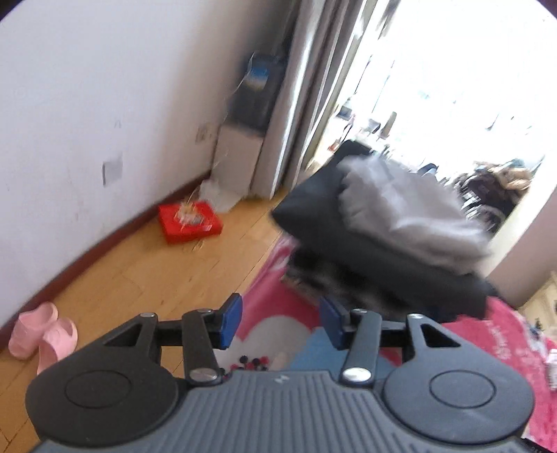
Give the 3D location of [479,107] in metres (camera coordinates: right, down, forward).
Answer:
(2.412, -1.580, 2.163)

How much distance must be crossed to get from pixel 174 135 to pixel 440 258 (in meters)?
1.061

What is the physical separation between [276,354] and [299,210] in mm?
179

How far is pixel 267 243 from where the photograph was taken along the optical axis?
121.1cm

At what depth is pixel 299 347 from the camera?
317 mm

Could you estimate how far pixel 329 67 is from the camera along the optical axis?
1.171m

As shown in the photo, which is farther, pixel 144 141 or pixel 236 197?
pixel 236 197

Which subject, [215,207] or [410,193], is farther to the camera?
[215,207]

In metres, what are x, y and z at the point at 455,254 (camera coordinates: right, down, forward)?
(0.216, 0.023, 0.271)

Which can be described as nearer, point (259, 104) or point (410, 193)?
point (410, 193)

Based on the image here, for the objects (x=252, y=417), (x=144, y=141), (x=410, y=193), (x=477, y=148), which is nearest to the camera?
(x=252, y=417)

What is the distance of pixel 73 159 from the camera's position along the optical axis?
0.569 meters

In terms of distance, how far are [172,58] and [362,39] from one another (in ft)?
4.506

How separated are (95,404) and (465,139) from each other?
350.0 cm

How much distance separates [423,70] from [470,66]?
2.179 feet

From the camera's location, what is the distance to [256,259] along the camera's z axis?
1108 mm

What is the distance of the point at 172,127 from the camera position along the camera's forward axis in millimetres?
939

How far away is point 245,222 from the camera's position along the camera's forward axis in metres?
1.271

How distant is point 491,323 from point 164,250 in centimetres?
115.1

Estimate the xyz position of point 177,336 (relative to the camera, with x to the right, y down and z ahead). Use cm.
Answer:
(-3.9, 3.7, 8.7)

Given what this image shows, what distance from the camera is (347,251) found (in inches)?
11.15

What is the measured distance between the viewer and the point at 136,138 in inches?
31.12

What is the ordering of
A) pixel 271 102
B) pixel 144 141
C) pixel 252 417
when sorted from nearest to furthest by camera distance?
pixel 252 417 → pixel 144 141 → pixel 271 102
